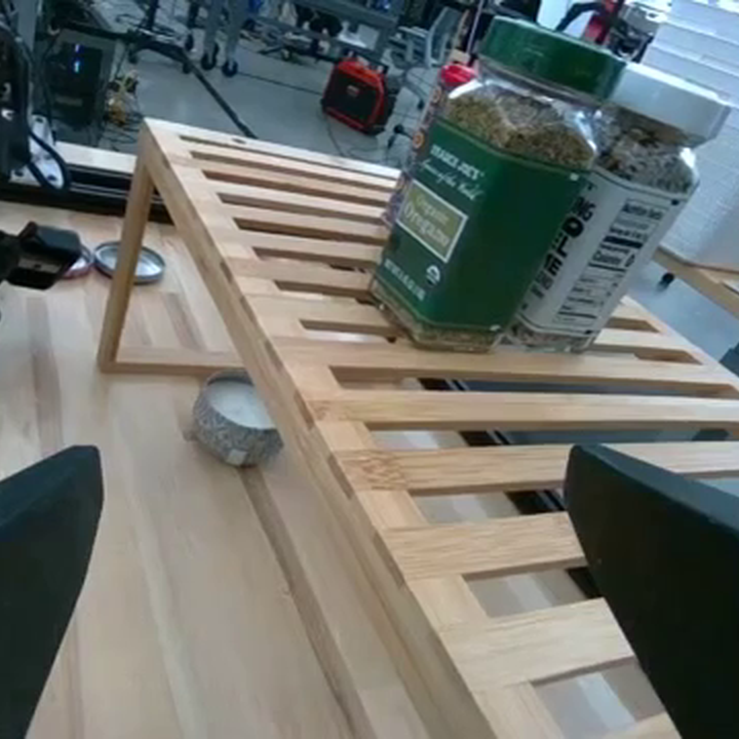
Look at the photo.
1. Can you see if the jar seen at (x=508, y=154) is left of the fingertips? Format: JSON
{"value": false}
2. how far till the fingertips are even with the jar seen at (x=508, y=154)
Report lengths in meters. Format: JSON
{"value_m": 0.123}
